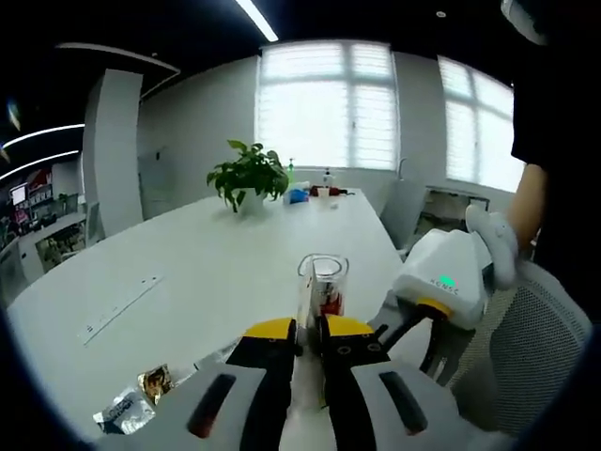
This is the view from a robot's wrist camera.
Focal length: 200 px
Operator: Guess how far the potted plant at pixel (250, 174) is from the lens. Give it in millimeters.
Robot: 814 mm
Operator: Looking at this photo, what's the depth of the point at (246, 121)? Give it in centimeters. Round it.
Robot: 228 cm
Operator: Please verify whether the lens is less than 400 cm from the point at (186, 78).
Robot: yes
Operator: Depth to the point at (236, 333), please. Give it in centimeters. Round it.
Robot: 27 cm
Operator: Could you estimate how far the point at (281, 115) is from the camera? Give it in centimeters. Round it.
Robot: 223 cm
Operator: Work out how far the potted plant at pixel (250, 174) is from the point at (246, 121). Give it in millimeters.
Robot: 1922 mm
